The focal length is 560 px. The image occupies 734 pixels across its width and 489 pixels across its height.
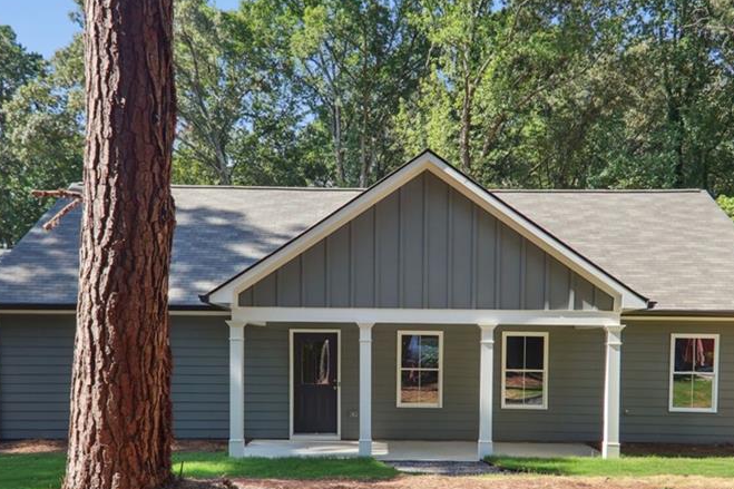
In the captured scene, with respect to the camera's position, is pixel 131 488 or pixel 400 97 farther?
pixel 400 97

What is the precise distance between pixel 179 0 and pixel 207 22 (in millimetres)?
1465

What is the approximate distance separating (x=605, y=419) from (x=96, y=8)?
9092mm

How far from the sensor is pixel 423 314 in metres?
9.12

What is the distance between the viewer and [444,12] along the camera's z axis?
23773mm

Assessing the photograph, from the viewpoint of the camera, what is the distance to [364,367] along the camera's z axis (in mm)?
9160

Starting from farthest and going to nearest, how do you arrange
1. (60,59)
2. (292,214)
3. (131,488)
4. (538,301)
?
(60,59), (292,214), (538,301), (131,488)

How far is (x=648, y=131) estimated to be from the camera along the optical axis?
24815 mm

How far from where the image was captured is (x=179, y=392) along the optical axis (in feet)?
35.0

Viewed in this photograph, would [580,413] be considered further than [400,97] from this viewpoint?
No

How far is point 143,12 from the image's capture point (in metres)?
4.26

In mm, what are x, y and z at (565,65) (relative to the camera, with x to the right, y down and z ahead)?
(8272, -7409, 23432)

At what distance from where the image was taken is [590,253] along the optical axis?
38.7ft

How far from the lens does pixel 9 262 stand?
1151 cm

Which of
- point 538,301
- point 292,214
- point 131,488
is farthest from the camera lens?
point 292,214

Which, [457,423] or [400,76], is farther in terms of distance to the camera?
[400,76]

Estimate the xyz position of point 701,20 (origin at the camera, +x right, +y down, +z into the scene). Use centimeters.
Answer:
(1384, -922, 2316)

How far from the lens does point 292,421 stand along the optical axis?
1067 cm

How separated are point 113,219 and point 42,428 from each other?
852 centimetres

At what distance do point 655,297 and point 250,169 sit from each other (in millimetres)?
24234

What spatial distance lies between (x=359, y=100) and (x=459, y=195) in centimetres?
2166

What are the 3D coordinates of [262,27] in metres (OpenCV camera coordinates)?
(-5.44, -11.36, 30.65)

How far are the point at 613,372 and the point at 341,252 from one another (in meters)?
4.97
